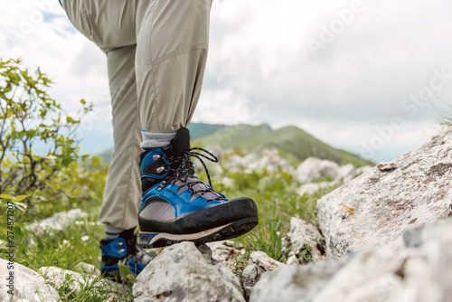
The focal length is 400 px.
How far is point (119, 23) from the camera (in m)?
0.88
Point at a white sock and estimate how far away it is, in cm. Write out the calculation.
Position in the image: (155, 139)
Edge pixels: (143, 140), (174, 136)
Size in pixels = sqrt((174 - 143)^2 + (140 - 136)^2) = 31 px
Actual size ≈ 6.5 cm
Depth = focal length * actual size / size in pixels = 400 * 6.5 / 31 = 83.9 cm
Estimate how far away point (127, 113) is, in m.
1.06
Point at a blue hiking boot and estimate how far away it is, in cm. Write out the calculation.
Position in the image: (186, 200)
Edge pixels: (140, 164), (233, 237)
Size in pixels = sqrt((233 - 140)^2 + (237 - 164)^2) = 118 px
Actual size ≈ 23.6 cm
Depth = focal length * actual size / size in pixels = 400 * 23.6 / 118 = 80.0 cm
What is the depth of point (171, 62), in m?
0.79
